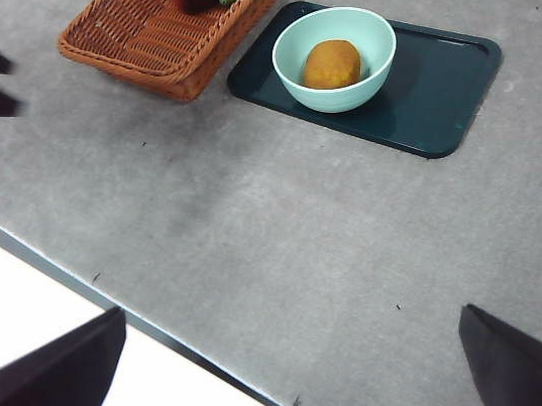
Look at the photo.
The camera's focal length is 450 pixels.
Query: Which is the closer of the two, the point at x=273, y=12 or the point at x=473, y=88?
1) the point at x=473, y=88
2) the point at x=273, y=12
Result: 1
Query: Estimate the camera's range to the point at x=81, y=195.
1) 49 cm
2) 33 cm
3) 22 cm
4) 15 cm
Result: 1
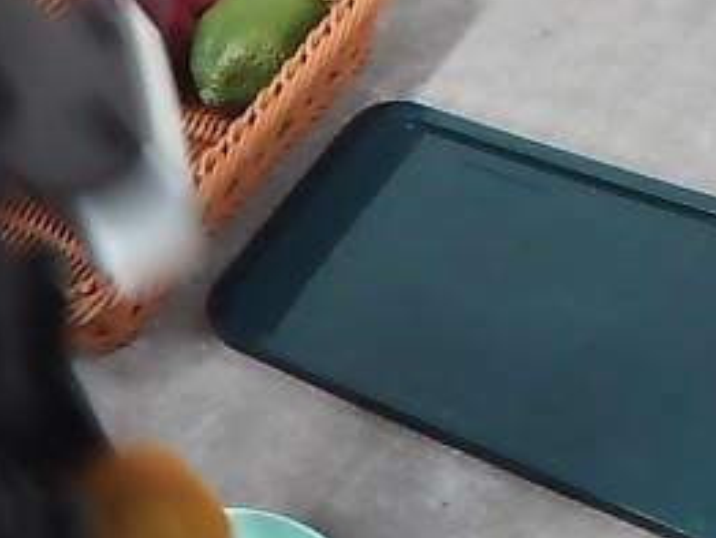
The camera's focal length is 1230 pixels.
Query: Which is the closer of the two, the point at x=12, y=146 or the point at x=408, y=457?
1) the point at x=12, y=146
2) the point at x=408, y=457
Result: 1
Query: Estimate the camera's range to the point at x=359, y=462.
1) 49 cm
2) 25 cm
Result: 1
